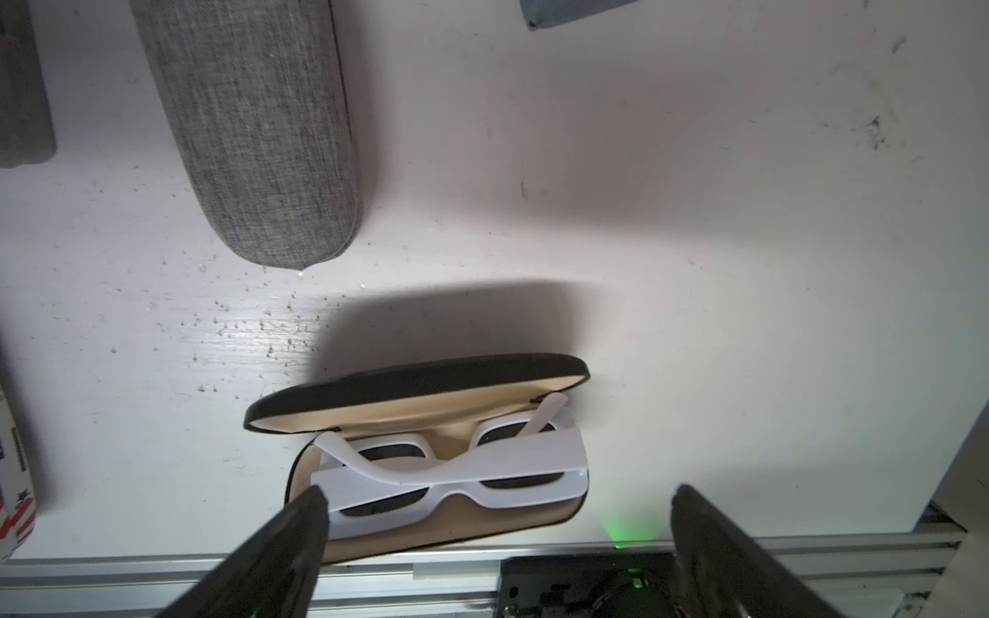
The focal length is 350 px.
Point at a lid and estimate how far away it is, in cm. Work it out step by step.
Position in the image: (386, 400)
Edge pixels: (244, 422), (587, 369)
Size in pixels = √((587 − 244)² + (422 − 369)²) = 347 px
Real size ≈ 15.6 cm
Depth = focal length × real size ÷ size in pixels = 350 × 15.6 ÷ 347 = 15.7 cm
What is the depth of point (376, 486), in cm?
15.8
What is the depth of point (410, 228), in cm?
17.4
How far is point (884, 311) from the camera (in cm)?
22.6
